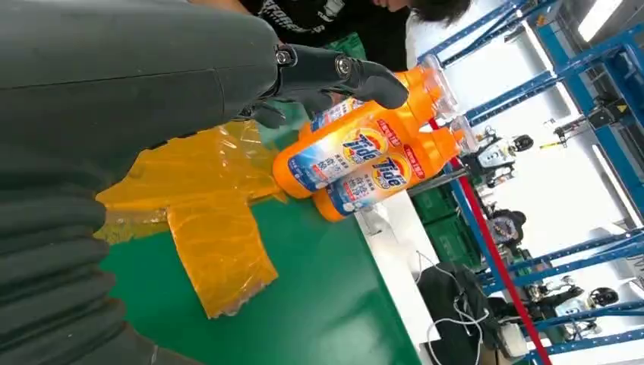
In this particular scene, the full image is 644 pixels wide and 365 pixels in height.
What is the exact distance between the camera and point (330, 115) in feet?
1.68

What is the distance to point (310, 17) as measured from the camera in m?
0.97

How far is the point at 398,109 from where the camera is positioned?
0.45m

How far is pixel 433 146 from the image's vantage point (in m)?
0.52
